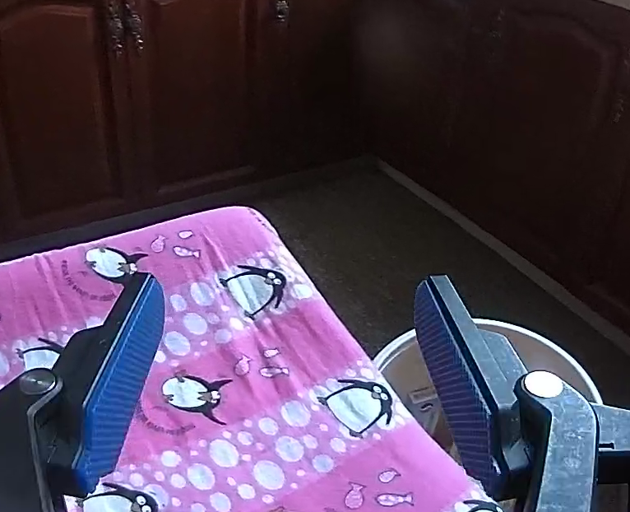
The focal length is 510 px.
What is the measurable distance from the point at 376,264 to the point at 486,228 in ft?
1.095

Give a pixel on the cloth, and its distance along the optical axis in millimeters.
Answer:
[247,491], 319 millimeters

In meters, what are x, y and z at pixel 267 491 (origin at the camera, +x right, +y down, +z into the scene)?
(-0.030, 0.162, 0.319)

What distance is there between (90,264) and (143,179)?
0.963m

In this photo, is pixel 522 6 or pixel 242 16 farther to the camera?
pixel 242 16

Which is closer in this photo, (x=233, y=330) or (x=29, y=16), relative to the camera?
(x=233, y=330)

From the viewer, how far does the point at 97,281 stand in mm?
419

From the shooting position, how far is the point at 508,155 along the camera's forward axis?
1.231m

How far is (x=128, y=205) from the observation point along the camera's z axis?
1.346 meters

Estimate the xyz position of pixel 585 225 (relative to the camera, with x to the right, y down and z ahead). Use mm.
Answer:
(643, -49, 1083)

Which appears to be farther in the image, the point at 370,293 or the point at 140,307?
the point at 370,293

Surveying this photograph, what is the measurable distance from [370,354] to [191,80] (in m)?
0.813

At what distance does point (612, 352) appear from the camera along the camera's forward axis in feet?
3.553

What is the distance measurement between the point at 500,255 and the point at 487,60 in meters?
0.544

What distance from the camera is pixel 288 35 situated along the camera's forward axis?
1300mm

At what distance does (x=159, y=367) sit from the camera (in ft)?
1.305

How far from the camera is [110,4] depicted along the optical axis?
1002 mm

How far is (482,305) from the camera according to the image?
1.246 meters
